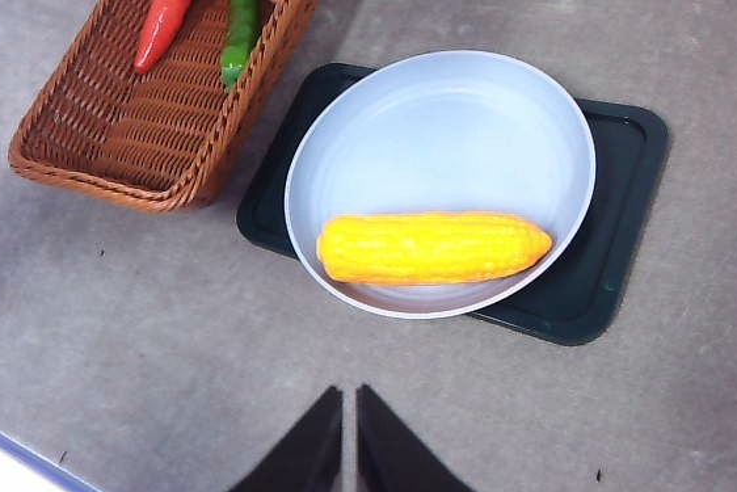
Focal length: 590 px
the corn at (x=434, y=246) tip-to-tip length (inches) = 5.4
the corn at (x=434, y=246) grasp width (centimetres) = 4.3
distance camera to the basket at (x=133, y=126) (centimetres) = 51.4
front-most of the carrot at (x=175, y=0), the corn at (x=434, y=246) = corn
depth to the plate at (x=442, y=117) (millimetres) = 422
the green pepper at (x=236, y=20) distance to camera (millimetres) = 482
